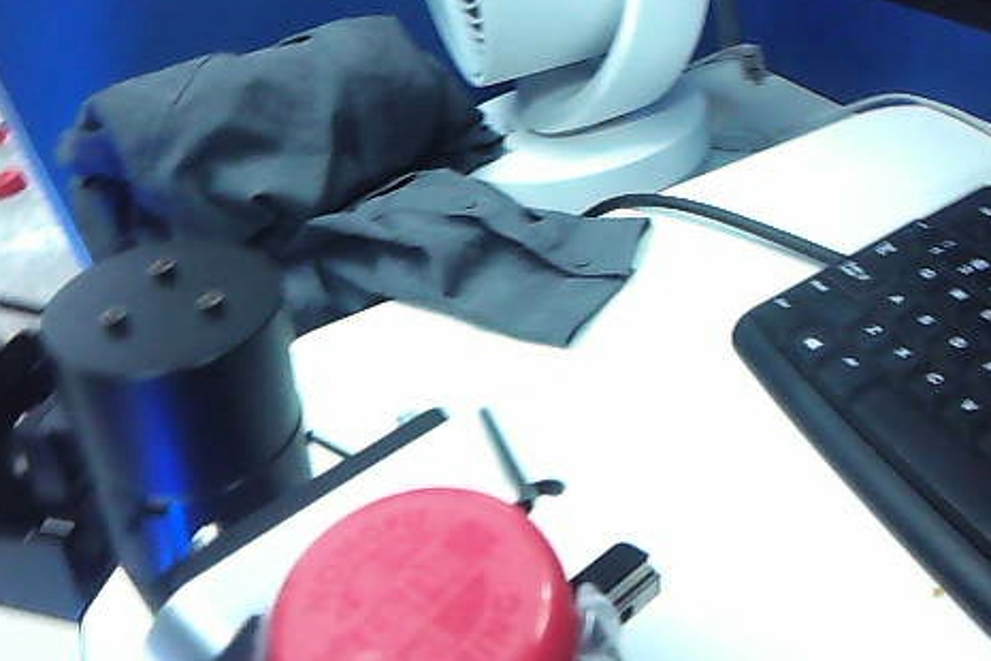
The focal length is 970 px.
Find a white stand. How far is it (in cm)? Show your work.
Location: (655, 146)
Opposite edges: (502, 155), (706, 138)
Apparent span = √((706 − 502)² + (155 − 138)²) = 205 px
Physical span ≈ 14.6 cm
Distance from the camera = focal length × physical span / apparent span = 970 × 14.6 / 205 = 69.1 cm
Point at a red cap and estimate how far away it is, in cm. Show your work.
Location: (423, 632)
Opposite edges: (271, 629), (576, 629)
Apparent span = 576 − 271 = 305 px
Physical span ≈ 2.9 cm
Distance from the camera = focal length × physical span / apparent span = 970 × 2.9 / 305 = 9.2 cm
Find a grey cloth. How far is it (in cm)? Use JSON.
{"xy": [290, 150], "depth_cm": 57.9}
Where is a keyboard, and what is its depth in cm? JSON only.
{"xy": [981, 369], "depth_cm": 38.3}
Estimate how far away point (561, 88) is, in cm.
69.6
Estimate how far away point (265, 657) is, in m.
0.092
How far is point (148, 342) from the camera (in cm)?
24.5
